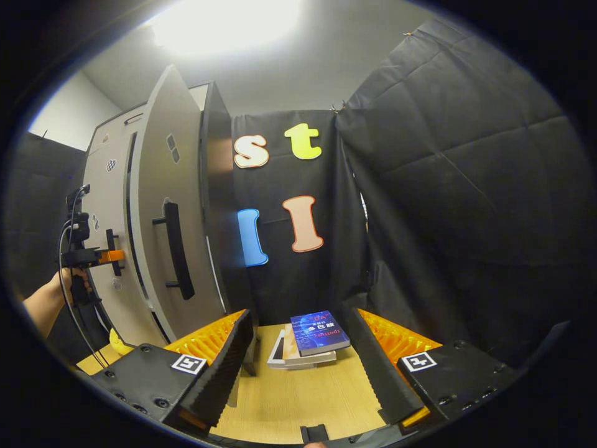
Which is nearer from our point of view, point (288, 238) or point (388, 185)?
point (388, 185)

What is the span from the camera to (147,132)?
0.183 meters

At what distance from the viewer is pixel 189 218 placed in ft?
1.088

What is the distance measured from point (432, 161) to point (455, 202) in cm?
15.4

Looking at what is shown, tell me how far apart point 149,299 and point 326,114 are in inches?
50.31

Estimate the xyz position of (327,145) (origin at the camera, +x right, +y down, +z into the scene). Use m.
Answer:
(0.160, -0.499, 1.036)

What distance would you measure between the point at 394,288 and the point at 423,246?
298 millimetres

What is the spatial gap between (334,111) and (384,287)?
3.831 ft

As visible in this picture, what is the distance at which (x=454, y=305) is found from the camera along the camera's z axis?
0.474m

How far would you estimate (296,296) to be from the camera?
3.192 ft

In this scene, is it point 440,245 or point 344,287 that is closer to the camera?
point 440,245

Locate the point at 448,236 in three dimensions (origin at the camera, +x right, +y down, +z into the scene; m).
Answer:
(0.460, 0.041, 0.492)

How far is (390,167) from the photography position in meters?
0.672

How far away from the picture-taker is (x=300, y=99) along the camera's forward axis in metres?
1.075

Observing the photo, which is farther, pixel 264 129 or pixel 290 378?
pixel 264 129

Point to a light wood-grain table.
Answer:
[299,399]

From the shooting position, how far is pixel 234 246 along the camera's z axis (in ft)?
1.984

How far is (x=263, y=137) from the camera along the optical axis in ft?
3.370
